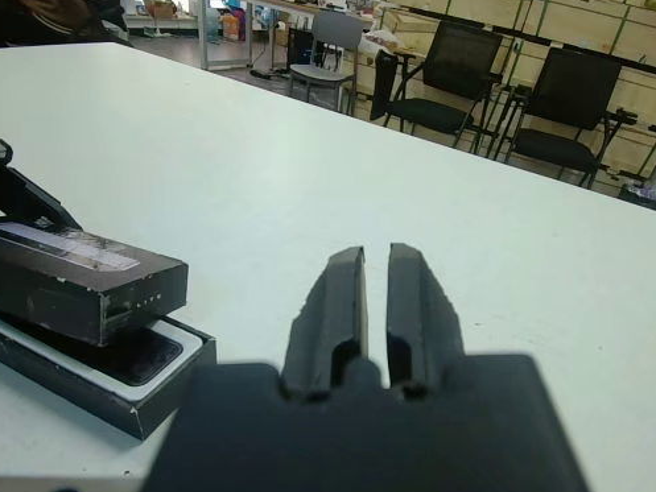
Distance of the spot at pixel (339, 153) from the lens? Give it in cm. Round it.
55
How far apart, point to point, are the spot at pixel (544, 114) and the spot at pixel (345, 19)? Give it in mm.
1341
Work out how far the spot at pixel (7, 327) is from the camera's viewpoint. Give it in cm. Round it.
19
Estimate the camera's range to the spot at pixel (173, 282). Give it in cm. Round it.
20
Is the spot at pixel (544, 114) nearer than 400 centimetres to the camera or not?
yes
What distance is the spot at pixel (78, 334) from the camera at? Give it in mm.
175
